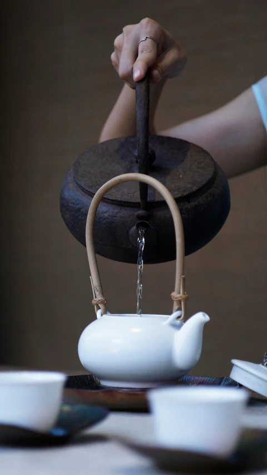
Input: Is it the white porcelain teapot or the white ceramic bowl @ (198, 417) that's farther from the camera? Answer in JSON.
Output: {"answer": "white porcelain teapot"}
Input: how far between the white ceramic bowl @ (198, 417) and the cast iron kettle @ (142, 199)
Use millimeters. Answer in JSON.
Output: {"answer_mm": 423}
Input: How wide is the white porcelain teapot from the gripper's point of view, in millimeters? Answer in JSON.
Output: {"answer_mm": 129}
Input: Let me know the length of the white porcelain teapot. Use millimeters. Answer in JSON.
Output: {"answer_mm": 219}
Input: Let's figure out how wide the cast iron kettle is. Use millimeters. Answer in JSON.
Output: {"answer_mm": 209}
